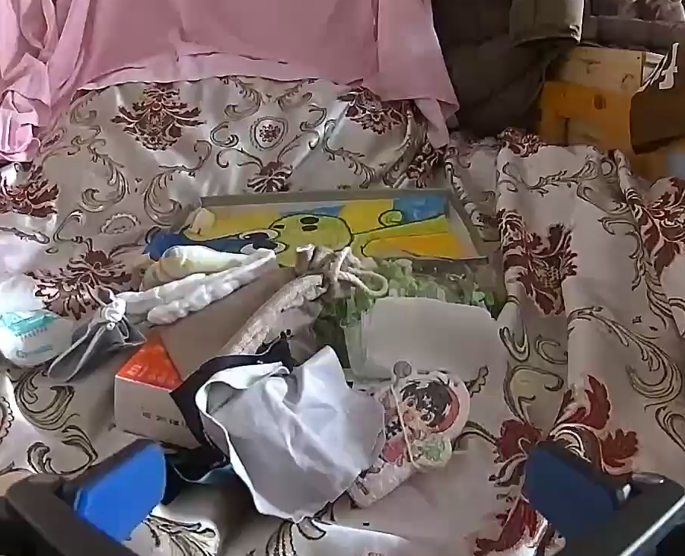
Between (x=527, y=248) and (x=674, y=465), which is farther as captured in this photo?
(x=527, y=248)

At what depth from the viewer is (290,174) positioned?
2.686 feet

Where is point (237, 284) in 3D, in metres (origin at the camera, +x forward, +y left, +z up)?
(0.409, 0.077, -0.004)

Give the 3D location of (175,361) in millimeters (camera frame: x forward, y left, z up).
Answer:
(377, 116, -57)

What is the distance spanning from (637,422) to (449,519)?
0.478 ft

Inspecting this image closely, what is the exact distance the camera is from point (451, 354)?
0.388 meters

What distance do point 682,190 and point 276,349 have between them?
422 mm

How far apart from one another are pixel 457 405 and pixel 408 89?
0.767 meters

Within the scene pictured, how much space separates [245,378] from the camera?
318 millimetres

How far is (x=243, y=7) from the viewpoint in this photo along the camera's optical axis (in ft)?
3.770

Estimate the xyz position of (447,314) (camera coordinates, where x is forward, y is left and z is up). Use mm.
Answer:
(386, -72, -25)

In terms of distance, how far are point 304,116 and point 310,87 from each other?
10.5cm

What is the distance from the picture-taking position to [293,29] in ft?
3.880

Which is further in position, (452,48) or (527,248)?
(452,48)

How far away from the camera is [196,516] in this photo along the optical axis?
284 millimetres

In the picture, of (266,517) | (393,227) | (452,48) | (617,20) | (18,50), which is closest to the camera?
(266,517)

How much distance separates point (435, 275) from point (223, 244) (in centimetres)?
31.8

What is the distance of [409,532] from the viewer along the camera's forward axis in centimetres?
29.0

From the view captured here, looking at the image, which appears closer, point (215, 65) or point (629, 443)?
point (629, 443)

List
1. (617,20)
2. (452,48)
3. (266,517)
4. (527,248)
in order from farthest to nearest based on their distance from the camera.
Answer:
(452,48) > (617,20) > (527,248) > (266,517)

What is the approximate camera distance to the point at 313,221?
74.4 centimetres

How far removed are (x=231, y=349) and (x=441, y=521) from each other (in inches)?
6.41

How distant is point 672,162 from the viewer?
2.015 feet
